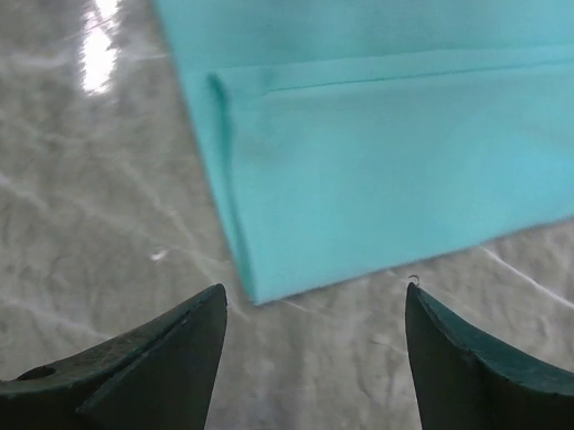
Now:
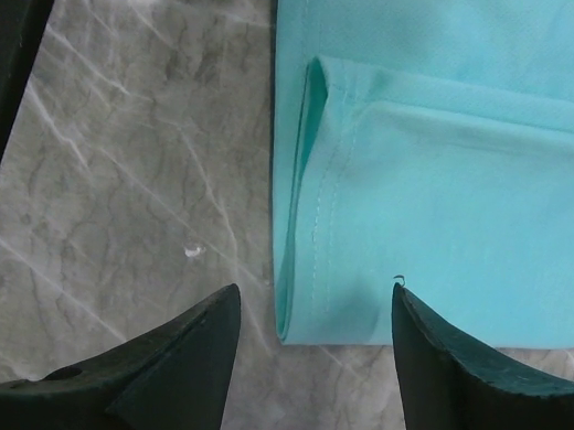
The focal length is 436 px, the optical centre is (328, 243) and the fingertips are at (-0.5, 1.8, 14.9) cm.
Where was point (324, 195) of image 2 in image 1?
[252, 177]
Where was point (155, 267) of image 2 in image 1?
[131, 277]
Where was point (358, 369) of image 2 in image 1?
[323, 311]
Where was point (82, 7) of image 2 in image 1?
[4, 81]
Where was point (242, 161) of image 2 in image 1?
[176, 170]
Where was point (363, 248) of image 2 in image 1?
[297, 211]
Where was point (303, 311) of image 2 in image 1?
[264, 275]
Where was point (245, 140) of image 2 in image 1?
[174, 152]
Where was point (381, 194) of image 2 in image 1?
[297, 164]
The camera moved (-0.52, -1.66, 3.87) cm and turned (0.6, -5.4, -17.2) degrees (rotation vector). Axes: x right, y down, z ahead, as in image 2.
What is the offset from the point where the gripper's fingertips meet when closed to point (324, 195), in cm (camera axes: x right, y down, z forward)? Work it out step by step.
In image 1: (252, 177)
Lens distortion: small
Without the rotation = (252, 177) rotated by (-0.6, 5.4, 17.2) degrees = (315, 169)
Parallax in y = 169 - 195 = -26 px
Pixels from centre = 169 - 243 = -74 px
Depth = (focal length * move down - pixels from centre * move ahead) / parallax = (436 * (-1.66) - (-74) * 3.87) / (-26) = (-723.76 - (-286.38)) / (-26) = -437.38 / (-26) = 16.8 cm
Right of the camera = (x - centre x) * depth / focal length = (324 - 328) * 16.8 / 436 = -0.2 cm
Down from the camera = (y - centre y) * depth / focal length = (195 - 243) * 16.8 / 436 = -1.8 cm
Offset = (right, down, depth) - fingertips = (-0.2, -1.8, 16.8) - (-0.5, 1.8, 14.9) = (0.3, -3.6, 1.9) cm
Between the fingers? no
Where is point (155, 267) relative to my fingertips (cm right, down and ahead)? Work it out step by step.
In image 1: (131, 277)
Lens distortion: small
Without the rotation = (131, 277) rotated by (-0.6, 5.4, 17.2) degrees = (176, 229)
Parallax in y = 229 - 267 = -38 px
Pixels from centre = 229 - 243 = -14 px
Depth = (focal length * move down - pixels from centre * move ahead) / parallax = (436 * (-1.66) - (-14) * 3.87) / (-38) = (-723.76 - (-54.18)) / (-38) = -669.58 / (-38) = 17.6 cm
Right of the camera = (x - centre x) * depth / focal length = (155 - 328) * 17.6 / 436 = -7.0 cm
Down from the camera = (y - centre y) * depth / focal length = (267 - 243) * 17.6 / 436 = 1.0 cm
Offset = (right, down, depth) - fingertips = (-7.0, 1.0, 17.6) - (-0.5, 1.8, 14.9) = (-6.5, -0.8, 2.7) cm
Between the fingers? no
